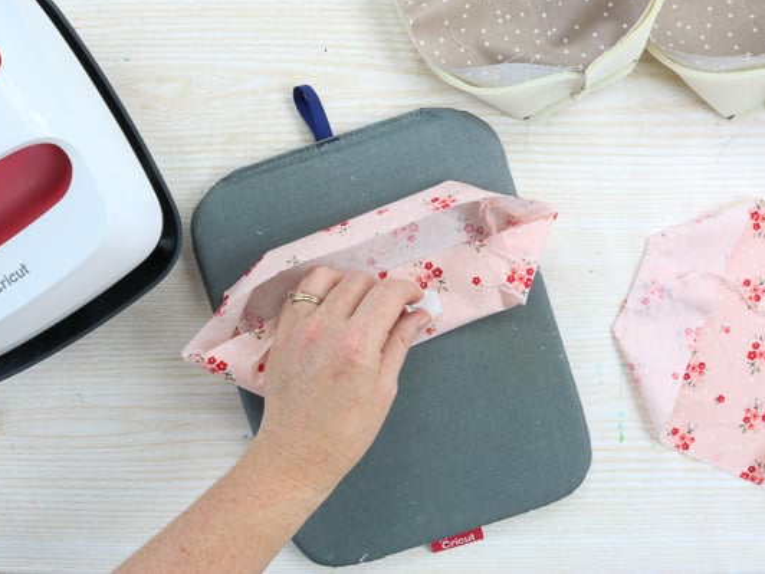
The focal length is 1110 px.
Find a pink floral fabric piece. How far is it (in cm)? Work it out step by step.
Location: (384, 248)
Endpoints: (183, 351), (554, 216)
Span in pixels = sqrt((554 - 183)**2 + (351 - 216)**2) = 395 px
Physical span ~ 23.3 cm
Distance from the camera = focal length * physical span / span in pixels = 1110 * 23.3 / 395 = 65.5 cm
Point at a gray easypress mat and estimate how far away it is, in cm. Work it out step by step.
Location: (450, 381)
Endpoints: (325, 144), (493, 520)
Span in pixels = sqrt((493 - 325)**2 + (520 - 144)**2) = 412 px
Physical span ~ 25.6 cm
Distance from the camera = focal length * physical span / span in pixels = 1110 * 25.6 / 412 = 69.0 cm
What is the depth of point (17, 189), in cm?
60.3
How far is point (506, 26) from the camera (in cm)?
71.1
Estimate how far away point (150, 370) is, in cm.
71.8
